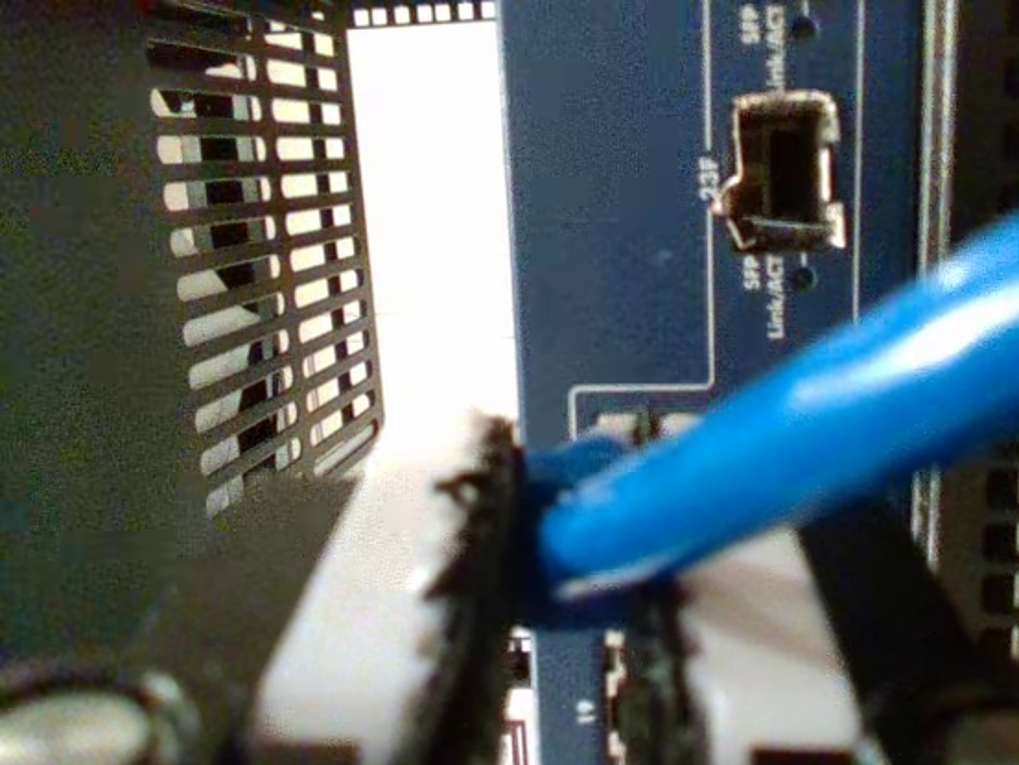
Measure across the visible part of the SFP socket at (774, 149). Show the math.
Actual size ≈ 1.6 cm
Opposite edges: (770, 91), (782, 252)
Size in the image = √((782 − 770)² + (252 − 91)²) = 161 px
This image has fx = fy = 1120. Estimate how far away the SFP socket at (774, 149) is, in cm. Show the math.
Depth = focal length × actual size ÷ size in the image = 1120 × 1.6 ÷ 161 = 11.1 cm
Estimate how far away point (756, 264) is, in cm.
11.9
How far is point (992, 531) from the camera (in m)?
0.117
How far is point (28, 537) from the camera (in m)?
0.281
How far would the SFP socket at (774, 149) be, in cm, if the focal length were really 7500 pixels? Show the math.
Depth = focal length × actual size ÷ size in the image = 7500 × 1.6 ÷ 161 = 74.5 cm
